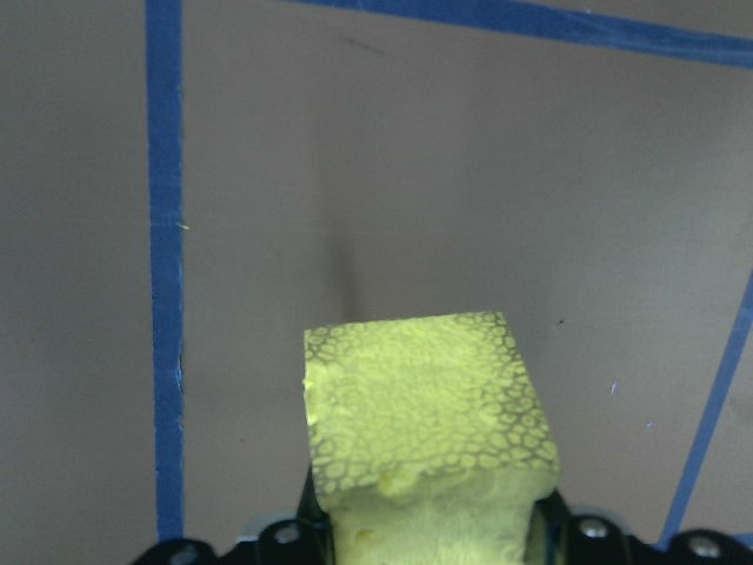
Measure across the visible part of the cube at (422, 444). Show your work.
Actual span ≈ 5.7 cm
Edges: (309, 454), (550, 434)
Span in the image = √((550 − 309)² + (454 − 434)²) = 242 px
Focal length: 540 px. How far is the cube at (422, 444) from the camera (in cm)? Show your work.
Depth = focal length × actual span / span in the image = 540 × 5.7 / 242 = 12.7 cm
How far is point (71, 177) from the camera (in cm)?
17.0
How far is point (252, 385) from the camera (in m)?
0.207
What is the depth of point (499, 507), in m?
0.126
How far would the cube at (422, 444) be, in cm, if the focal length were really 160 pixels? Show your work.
Depth = focal length × actual span / span in the image = 160 × 5.7 / 242 = 3.8 cm
